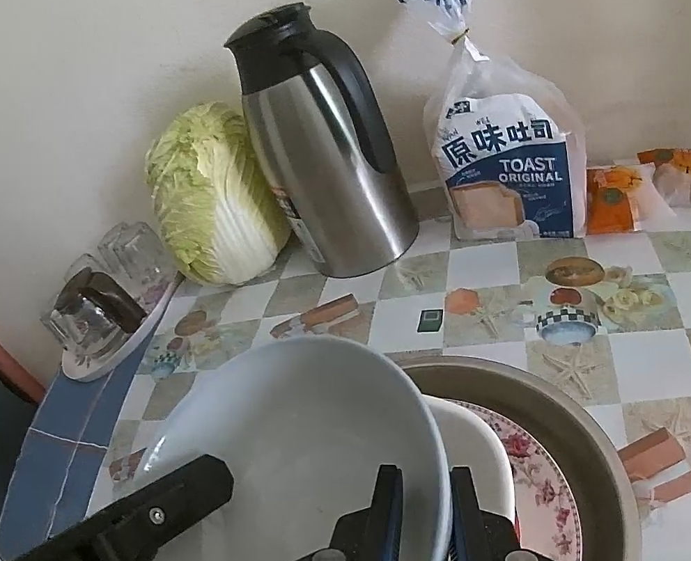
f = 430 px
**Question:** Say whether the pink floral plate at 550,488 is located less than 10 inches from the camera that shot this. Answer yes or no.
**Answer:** yes

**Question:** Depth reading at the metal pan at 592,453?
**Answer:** Around 6.9 inches.

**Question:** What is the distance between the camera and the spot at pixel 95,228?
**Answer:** I'd say 27.7 inches.

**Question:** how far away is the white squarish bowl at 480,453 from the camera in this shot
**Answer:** Its depth is about 5.1 inches.

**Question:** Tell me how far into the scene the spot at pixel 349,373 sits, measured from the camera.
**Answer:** 5.1 inches.

